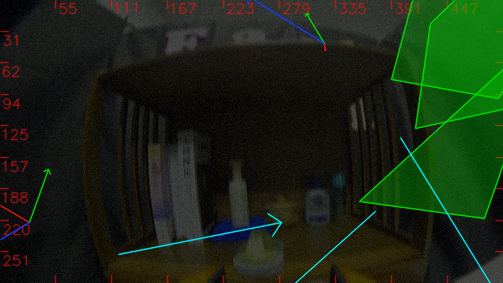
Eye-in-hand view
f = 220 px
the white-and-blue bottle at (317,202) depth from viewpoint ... 497 mm
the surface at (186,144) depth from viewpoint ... 454 mm
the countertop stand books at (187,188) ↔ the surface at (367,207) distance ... 423 mm
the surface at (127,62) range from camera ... 1145 mm
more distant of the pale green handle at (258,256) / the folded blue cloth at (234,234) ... the folded blue cloth
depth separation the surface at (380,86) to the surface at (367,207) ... 64 mm
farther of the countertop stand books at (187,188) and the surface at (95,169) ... the countertop stand books at (187,188)
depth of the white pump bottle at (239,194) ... 501 mm
